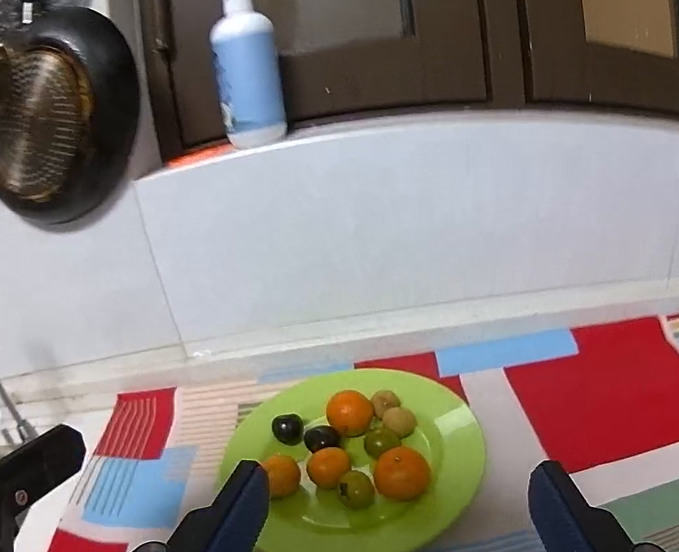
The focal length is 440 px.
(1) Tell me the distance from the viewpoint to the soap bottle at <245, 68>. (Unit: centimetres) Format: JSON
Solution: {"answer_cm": 36.7}
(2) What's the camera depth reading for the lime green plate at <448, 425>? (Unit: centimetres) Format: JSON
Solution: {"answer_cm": 34.1}
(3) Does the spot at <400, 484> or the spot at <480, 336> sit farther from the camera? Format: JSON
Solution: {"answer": "spot at <480, 336>"}
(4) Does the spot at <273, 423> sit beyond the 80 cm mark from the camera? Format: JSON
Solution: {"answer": false}
